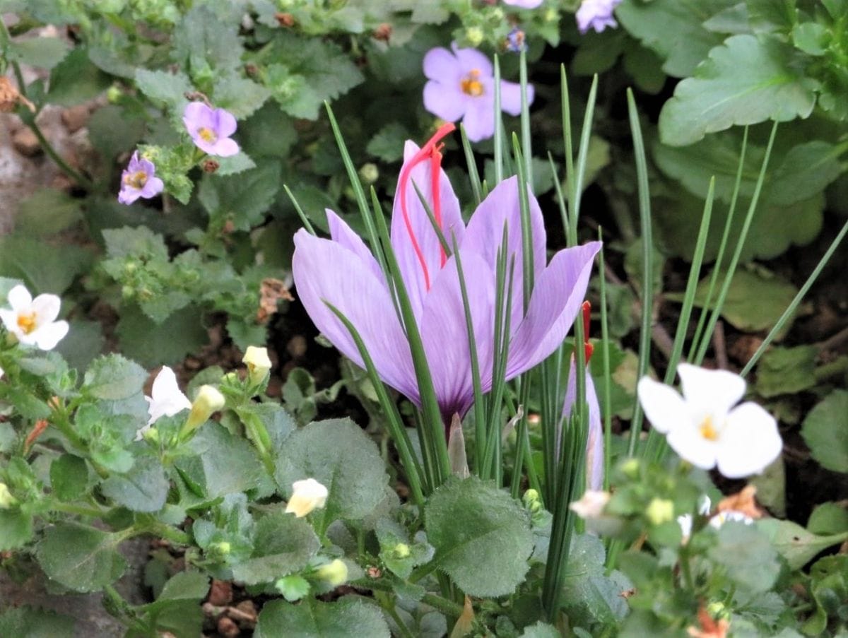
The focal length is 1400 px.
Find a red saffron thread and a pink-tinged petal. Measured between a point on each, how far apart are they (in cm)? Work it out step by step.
Red saffron thread: at (433, 185), depth ≈ 26.6 cm
Pink-tinged petal: at (422, 227), depth ≈ 26.9 cm
Gap in the image plane ≈ 0.8 cm
Depth gap = 26.9 − 26.6 = 0.3 cm
Distance = √(gap in the image plane² + depth gap²) = √(0.8² + 0.3²) = 0.9 cm
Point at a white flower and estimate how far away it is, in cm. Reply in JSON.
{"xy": [712, 421], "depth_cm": 20.7}
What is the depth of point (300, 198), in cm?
36.0
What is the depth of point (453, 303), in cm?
24.9
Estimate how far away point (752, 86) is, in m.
0.34
